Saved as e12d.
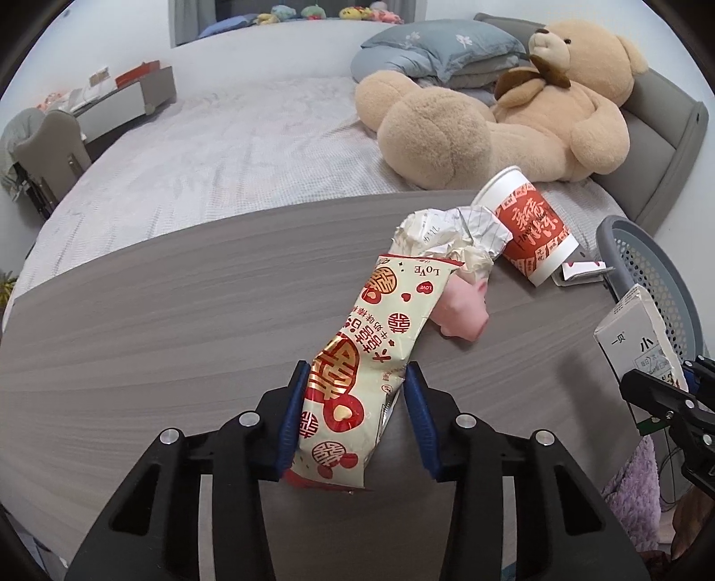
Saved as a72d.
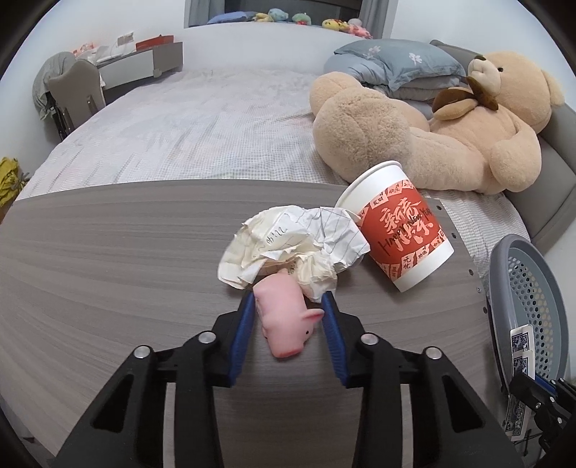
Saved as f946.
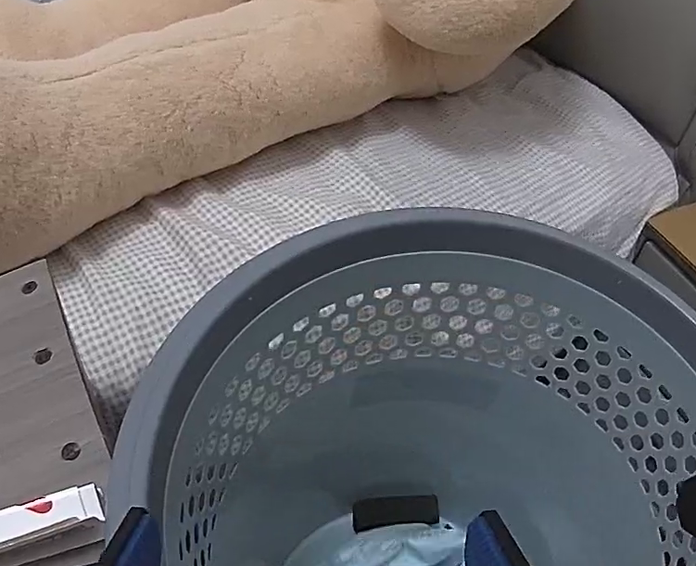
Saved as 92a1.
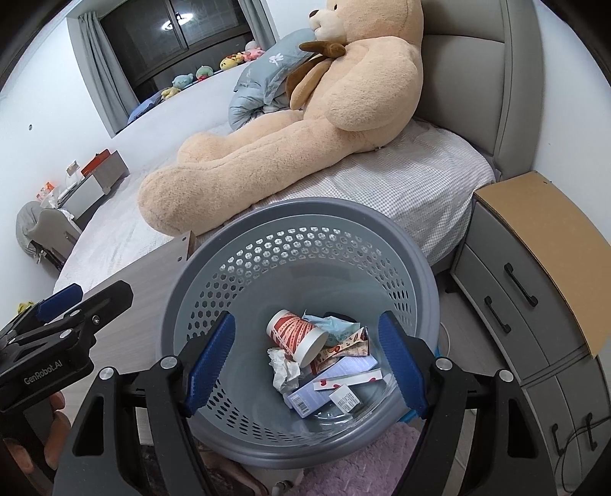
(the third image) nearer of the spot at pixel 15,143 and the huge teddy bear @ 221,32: the spot at pixel 15,143
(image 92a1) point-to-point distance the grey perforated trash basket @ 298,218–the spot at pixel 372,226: 0.094 m
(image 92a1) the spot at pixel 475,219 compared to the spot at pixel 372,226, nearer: the spot at pixel 372,226
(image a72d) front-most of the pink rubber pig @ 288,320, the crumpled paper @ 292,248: the pink rubber pig
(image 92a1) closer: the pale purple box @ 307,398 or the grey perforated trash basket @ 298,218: the grey perforated trash basket
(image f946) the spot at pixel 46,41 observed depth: 0.516 m
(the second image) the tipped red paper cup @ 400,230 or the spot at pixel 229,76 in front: the tipped red paper cup @ 400,230
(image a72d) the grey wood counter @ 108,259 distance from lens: 0.143 m
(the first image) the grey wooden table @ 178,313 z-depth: 0.164 m
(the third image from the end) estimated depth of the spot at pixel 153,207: 0.184 m
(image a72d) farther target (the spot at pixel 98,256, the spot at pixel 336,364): the spot at pixel 98,256
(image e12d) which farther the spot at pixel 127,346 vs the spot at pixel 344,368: the spot at pixel 127,346
